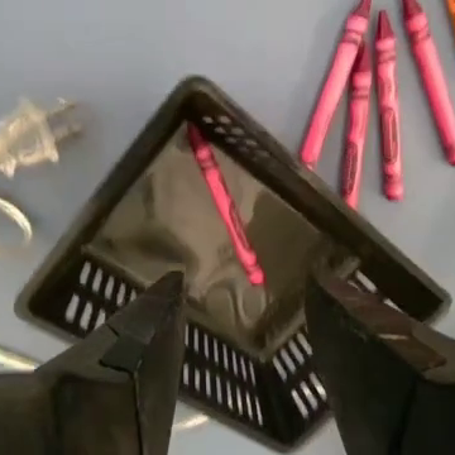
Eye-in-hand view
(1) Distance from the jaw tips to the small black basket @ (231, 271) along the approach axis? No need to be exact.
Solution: Moving straight along its axis, the tool tip reaches the level of the small black basket @ (231, 271) after 4 inches.
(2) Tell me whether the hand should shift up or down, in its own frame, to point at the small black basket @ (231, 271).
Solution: For pointing at the small black basket @ (231, 271), the required vertical shift in the tool frame is down.
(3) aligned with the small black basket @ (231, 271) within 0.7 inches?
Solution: no
